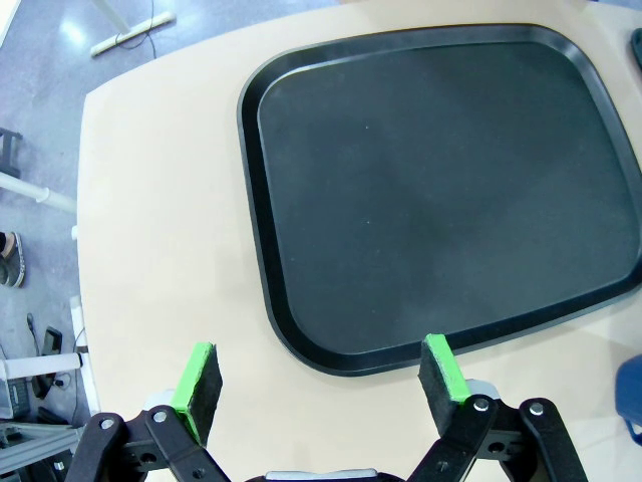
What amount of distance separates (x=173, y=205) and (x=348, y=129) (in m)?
0.158

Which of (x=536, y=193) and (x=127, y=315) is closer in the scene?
(x=536, y=193)

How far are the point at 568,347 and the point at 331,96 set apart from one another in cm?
28.1

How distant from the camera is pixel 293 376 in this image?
0.255 m

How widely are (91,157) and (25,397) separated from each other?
1530mm

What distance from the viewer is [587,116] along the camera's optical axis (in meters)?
0.256

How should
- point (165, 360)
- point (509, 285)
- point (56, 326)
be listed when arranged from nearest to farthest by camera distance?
1. point (509, 285)
2. point (165, 360)
3. point (56, 326)

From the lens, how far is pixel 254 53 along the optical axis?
0.305 meters

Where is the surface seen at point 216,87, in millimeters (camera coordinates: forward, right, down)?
(303, -95, -146)

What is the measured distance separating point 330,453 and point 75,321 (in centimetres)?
133.7

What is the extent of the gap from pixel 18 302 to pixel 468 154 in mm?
1811

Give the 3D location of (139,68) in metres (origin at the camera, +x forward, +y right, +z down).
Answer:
(0.321, -0.191, -0.189)

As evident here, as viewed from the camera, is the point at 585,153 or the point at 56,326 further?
the point at 56,326

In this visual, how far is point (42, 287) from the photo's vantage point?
4.010ft

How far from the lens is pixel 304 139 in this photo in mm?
278

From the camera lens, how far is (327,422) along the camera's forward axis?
247 mm

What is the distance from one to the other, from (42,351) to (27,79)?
158.8 centimetres

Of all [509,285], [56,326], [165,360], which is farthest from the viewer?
[56,326]

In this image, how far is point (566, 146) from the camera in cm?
25.4

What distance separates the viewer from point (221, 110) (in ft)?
0.975

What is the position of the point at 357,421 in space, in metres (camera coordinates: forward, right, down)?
(0.244, 0.027, 0.127)

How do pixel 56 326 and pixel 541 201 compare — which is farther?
pixel 56 326

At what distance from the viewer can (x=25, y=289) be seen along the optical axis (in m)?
1.236
